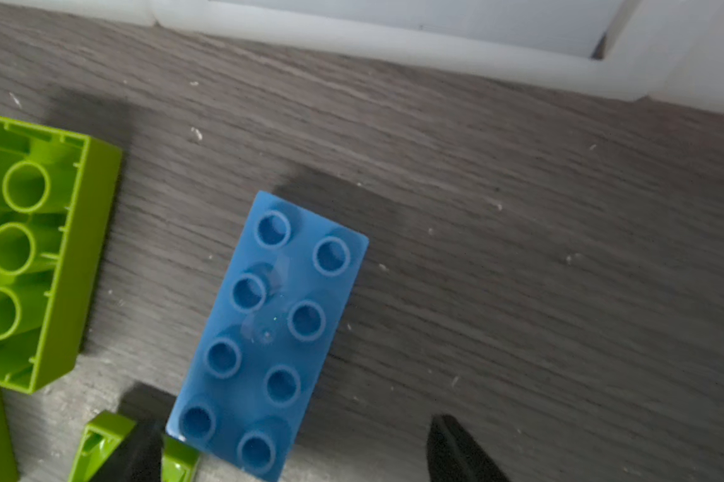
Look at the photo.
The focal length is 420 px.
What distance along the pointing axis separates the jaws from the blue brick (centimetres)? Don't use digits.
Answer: two centimetres
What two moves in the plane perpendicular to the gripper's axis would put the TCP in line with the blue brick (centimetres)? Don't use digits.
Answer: one centimetre to the left; one centimetre up
